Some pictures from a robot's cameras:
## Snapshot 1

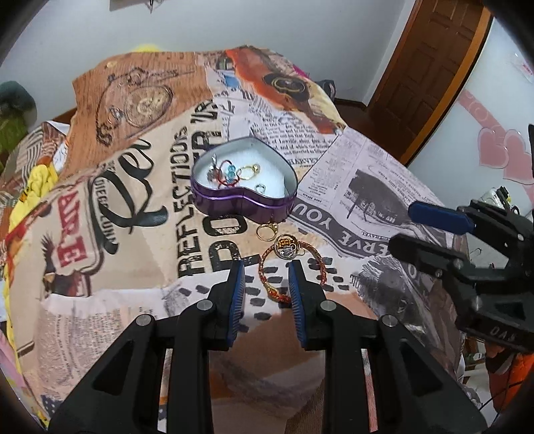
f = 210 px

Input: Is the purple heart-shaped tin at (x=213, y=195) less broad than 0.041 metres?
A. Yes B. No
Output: B. No
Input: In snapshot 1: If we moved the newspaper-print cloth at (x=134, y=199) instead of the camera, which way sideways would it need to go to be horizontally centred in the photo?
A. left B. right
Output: B. right
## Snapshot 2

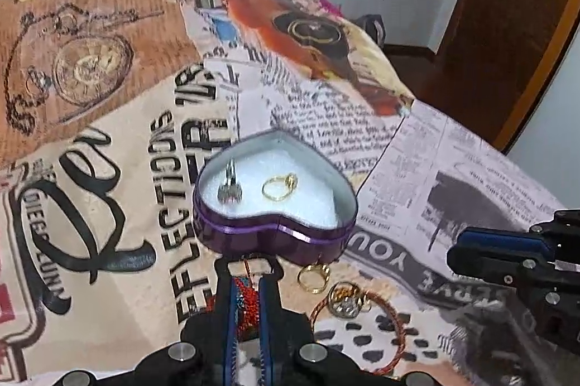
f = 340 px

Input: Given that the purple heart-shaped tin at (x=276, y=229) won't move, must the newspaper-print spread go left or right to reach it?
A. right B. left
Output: A. right
